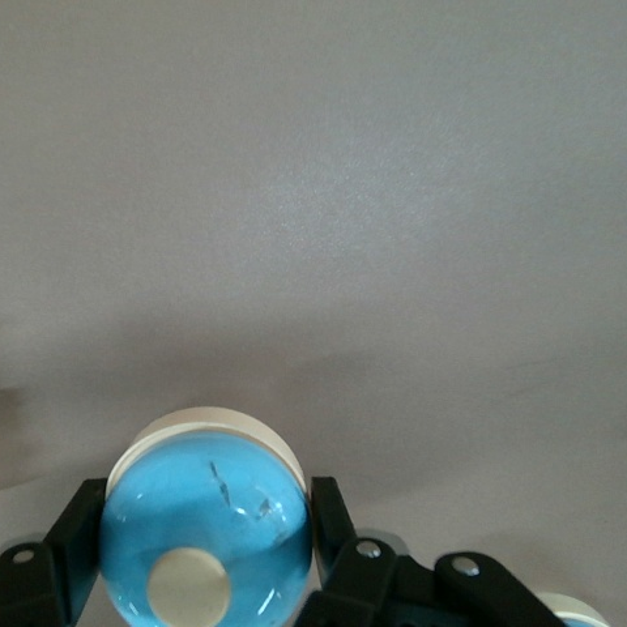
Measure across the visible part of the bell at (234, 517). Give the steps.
Actual size ≈ 5.5 cm
Opposite edges: (102, 517), (310, 517)
Apparent size = 310 - 102 = 208 px
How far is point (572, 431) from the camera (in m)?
0.214
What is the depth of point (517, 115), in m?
0.205
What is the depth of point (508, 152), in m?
0.206
